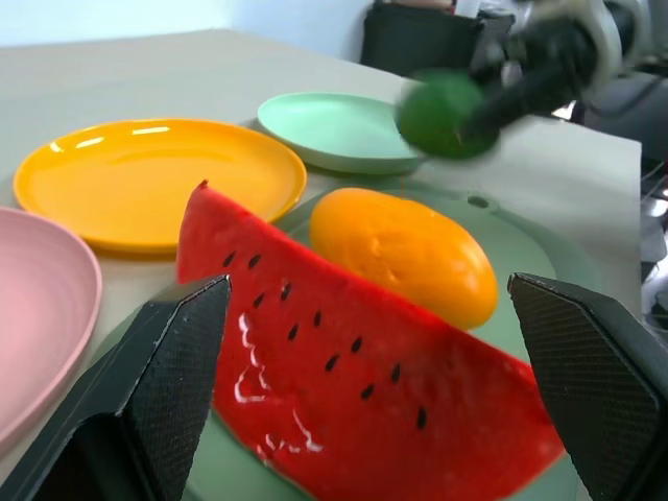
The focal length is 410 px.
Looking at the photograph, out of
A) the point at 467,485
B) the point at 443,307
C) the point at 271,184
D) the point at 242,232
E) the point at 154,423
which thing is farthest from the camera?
the point at 271,184

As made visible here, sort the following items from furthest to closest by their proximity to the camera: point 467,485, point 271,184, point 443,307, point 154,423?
point 271,184, point 443,307, point 467,485, point 154,423

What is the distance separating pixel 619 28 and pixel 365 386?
0.844ft

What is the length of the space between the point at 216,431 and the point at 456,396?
99 mm

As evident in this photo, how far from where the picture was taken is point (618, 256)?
0.314m

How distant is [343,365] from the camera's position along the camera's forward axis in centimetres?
13.3

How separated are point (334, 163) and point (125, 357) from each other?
1.022 feet

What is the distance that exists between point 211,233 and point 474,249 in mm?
124

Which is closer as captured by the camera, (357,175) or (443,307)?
(443,307)

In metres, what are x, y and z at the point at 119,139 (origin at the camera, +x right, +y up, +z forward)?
(-0.185, 0.098, 0.354)

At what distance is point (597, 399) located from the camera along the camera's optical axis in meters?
0.068

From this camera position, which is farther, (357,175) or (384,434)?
(357,175)

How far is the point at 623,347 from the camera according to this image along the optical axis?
2.51 inches

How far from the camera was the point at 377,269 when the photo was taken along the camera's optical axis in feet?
0.676

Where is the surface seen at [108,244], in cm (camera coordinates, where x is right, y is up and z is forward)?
(-12.9, 0.4, 23.4)

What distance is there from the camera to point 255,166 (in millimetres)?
355

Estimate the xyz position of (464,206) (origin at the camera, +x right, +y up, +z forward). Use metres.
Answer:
(0.108, 0.038, 0.340)

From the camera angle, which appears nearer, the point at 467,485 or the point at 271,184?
the point at 467,485

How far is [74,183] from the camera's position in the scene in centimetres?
29.7

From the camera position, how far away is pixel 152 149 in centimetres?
35.9

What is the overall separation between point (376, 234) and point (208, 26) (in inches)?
33.33

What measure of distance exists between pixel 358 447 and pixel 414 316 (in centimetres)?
4.5

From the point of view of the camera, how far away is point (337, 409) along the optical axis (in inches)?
5.21
